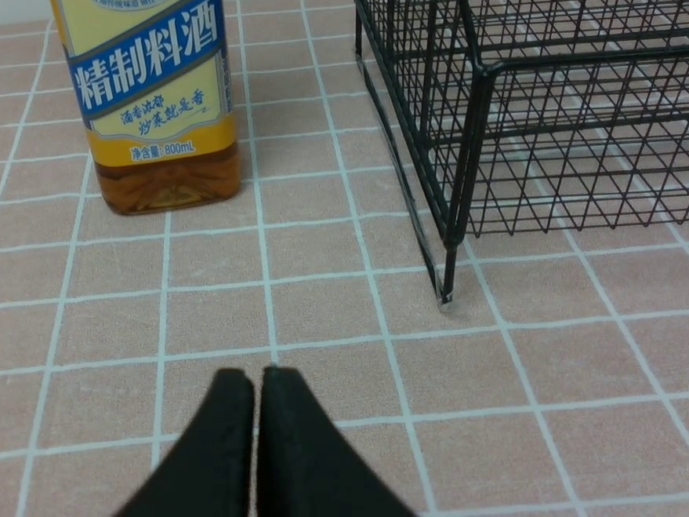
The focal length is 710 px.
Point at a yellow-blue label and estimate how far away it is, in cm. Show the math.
Pixel: (139, 13)
Edge pixels: (68, 61), (226, 43)
Size in the image = √((226 − 68)² + (61 − 43)²) = 159 px
True size ≈ 7.0 cm
Depth = focal length × true size / size in the image = 710 × 7.0 / 159 = 31.3 cm
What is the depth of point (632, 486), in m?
0.246
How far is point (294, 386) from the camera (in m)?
0.107
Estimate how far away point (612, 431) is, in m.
0.262
